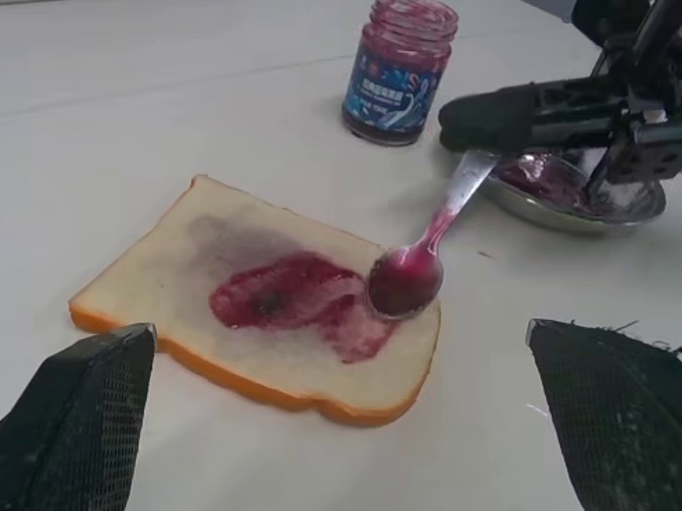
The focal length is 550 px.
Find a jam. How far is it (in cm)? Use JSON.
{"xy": [293, 295], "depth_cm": 22.6}
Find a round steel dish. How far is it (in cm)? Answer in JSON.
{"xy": [577, 191], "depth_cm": 33.1}
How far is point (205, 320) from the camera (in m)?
0.208
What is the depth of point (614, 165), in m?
0.244
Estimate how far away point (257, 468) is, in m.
0.179
